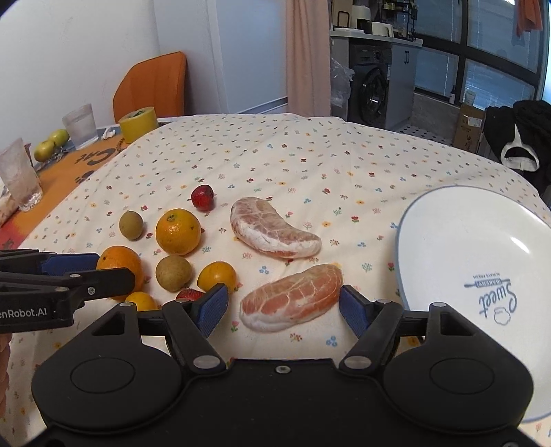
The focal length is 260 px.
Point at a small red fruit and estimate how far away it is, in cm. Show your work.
Location: (203, 194)
Opposite edges: (202, 184), (202, 211)
Span in pixels = 211 - 184 = 27 px
Physical span ≈ 2.6 cm
Depth = focal length * physical span / span in pixels = 260 * 2.6 / 27 = 25.0 cm
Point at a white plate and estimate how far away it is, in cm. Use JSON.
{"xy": [460, 238], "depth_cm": 18.3}
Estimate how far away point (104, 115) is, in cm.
93.7
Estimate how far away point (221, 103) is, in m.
0.879
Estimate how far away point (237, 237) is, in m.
0.206
